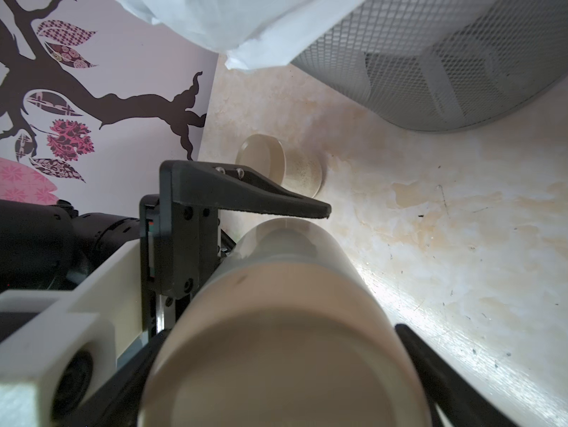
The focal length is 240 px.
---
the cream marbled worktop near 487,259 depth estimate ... 23.4 centimetres
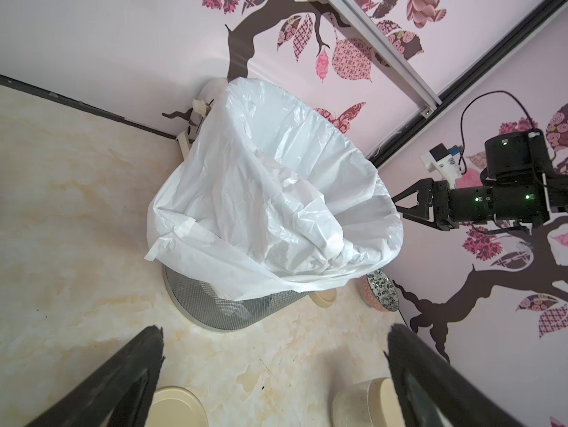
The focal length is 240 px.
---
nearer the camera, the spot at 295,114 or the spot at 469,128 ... the spot at 295,114
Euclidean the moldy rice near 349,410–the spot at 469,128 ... 79.5 centimetres
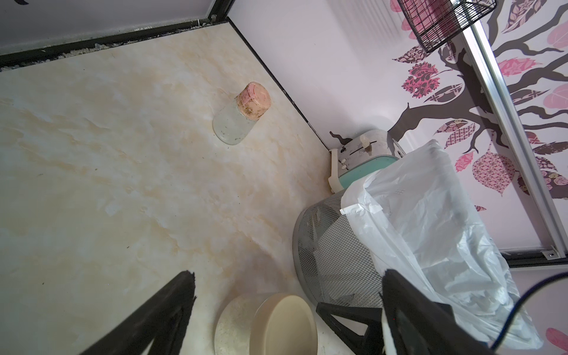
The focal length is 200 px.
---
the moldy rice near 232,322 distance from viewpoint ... 23.0 centimetres
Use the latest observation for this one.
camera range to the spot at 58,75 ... 24.1 centimetres
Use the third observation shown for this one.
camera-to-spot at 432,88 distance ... 51.7 centimetres
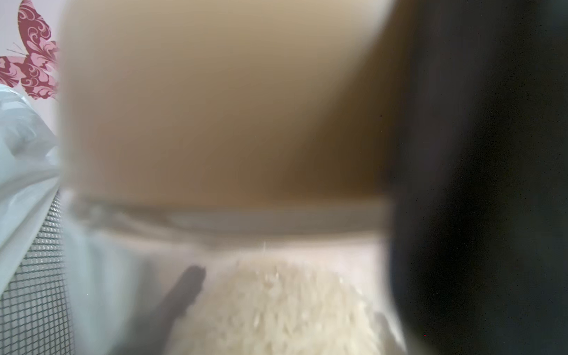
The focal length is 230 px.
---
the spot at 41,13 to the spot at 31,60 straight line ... 9.2 centimetres
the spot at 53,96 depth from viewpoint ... 53.9 centimetres
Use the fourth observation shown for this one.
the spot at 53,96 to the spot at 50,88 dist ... 1.6 centimetres
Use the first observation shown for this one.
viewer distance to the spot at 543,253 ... 20.8 centimetres
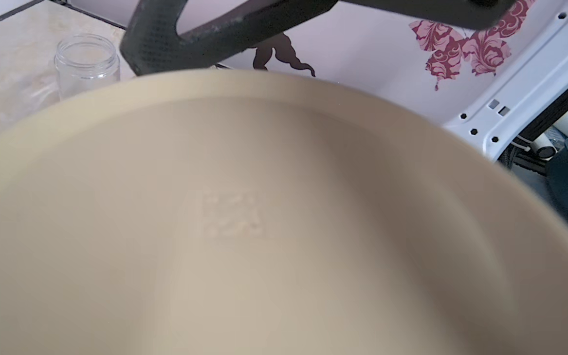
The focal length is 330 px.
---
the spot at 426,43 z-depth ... 68.6 centimetres
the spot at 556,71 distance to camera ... 34.7 centimetres
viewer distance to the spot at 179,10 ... 7.8 centimetres
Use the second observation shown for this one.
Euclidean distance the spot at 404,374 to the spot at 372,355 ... 56.4 centimetres
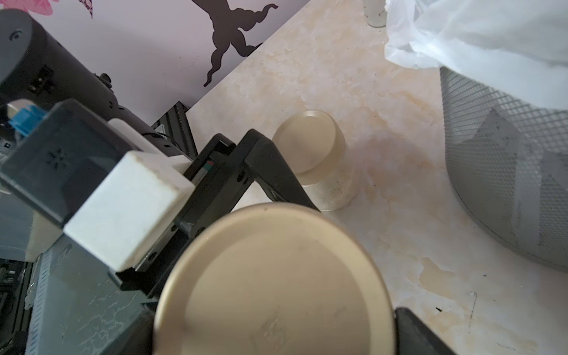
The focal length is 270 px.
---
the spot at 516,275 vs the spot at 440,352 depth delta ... 18.6 centimetres
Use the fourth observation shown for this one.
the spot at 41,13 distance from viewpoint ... 48.7 centimetres
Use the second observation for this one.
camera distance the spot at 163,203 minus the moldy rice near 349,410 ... -16.6 centimetres
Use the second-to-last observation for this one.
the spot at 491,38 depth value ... 66.9 centimetres
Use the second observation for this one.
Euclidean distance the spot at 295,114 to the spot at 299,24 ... 27.7 centimetres
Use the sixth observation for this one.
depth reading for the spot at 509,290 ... 25.8 centimetres
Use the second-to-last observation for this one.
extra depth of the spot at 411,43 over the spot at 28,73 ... 25.3 centimetres
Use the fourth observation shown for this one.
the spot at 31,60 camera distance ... 49.2 centimetres
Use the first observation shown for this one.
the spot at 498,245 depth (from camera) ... 22.8 centimetres
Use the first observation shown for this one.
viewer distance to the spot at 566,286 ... 19.9 centimetres
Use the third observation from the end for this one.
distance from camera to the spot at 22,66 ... 48.3 centimetres
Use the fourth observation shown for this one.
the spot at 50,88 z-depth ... 53.3 centimetres
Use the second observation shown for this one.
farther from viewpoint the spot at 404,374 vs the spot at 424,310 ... the spot at 424,310
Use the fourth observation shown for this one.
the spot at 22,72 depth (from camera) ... 48.6 centimetres
